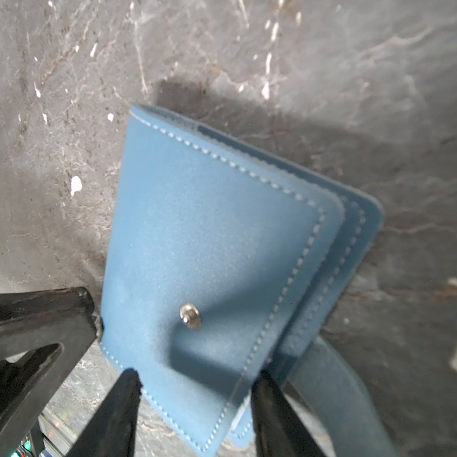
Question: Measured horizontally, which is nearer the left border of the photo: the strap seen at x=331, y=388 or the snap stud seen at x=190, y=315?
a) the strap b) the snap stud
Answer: b

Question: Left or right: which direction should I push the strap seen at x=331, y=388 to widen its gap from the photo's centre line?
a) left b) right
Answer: b

